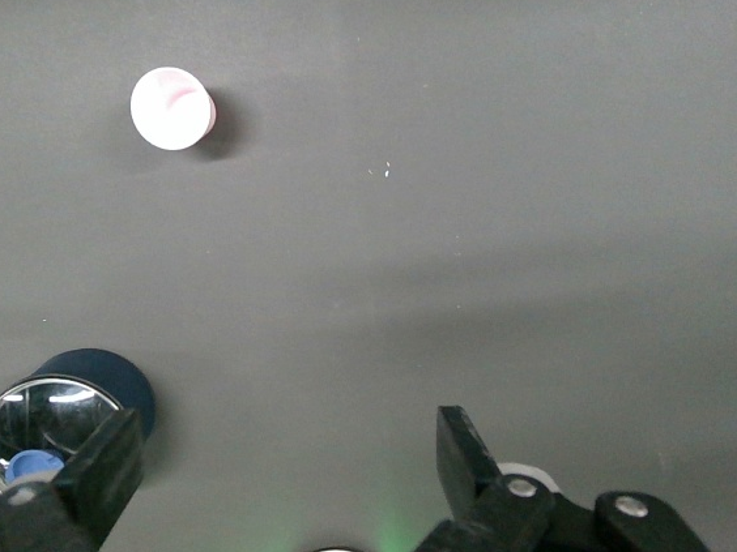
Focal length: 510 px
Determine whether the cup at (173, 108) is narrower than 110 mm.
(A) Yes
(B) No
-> A
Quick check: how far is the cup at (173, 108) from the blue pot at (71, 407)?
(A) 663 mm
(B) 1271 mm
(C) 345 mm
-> C
